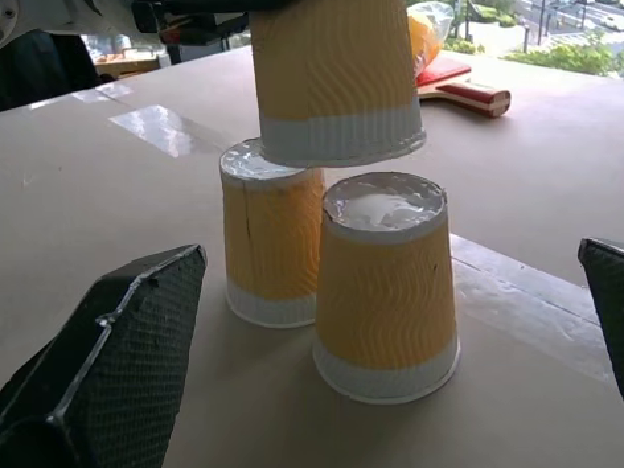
### Along the viewing direction, how far away is point x=460, y=146?
[a] 11 cm
[b] 45 cm
[c] 18 cm
[d] 28 cm
[b]

### Would point x=493, y=144 be farther from the viewpoint than point x=500, y=368?
[a] No
[b] Yes
[b]

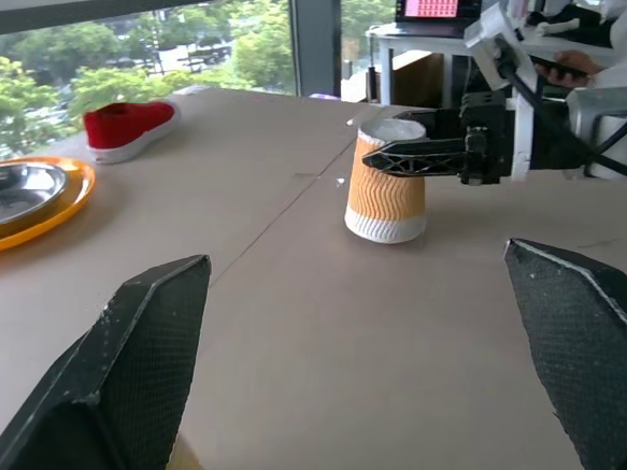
### Along the viewing direction, how far away is point x=397, y=216?
[a] 22 cm
[b] 37 cm
[c] 8 cm
[d] 13 cm
[b]

### Would point x=335, y=452 be farther from the viewpoint than point x=129, y=169?
[a] Yes
[b] No
[b]

